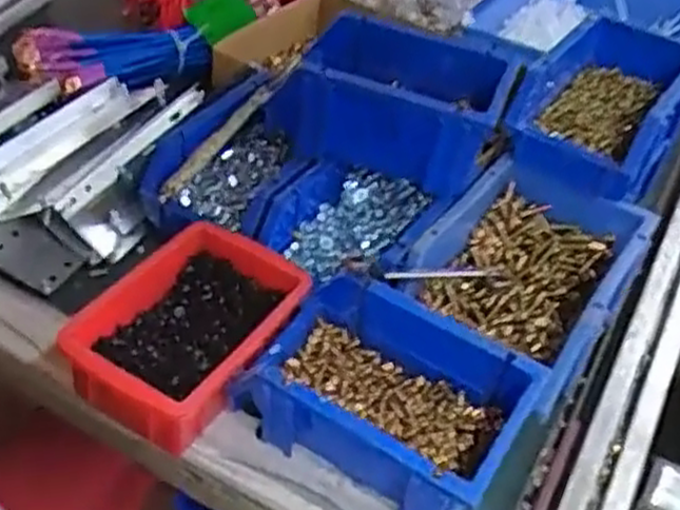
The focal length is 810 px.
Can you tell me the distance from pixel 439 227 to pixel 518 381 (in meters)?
0.120

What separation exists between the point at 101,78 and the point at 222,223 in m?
0.202

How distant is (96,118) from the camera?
0.682 m

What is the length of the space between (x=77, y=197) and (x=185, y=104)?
0.118m

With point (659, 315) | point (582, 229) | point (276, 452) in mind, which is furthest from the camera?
point (659, 315)

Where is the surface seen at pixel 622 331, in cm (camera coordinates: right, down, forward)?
(21.6, 5.9, 63.3)

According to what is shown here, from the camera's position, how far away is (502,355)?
1.538 ft

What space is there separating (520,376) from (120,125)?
37.0 cm

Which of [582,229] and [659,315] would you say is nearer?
[582,229]

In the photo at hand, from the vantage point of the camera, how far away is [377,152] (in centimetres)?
59.4

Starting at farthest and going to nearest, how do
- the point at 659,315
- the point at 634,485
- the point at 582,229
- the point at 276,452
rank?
the point at 659,315 → the point at 582,229 → the point at 634,485 → the point at 276,452

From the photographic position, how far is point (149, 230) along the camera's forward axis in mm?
608

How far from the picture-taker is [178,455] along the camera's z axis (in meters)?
0.476

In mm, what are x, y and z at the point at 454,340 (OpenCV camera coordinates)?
(68, 51, 483)

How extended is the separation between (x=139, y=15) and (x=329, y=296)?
0.439 m

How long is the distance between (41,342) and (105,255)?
90 mm

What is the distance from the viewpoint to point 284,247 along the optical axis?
579 millimetres

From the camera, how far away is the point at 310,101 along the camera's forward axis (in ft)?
1.885

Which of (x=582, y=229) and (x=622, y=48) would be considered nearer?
(x=582, y=229)

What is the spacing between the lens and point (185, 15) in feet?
2.551

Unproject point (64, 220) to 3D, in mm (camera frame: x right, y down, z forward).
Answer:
(-198, -25, 577)

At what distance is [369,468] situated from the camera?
0.474 metres
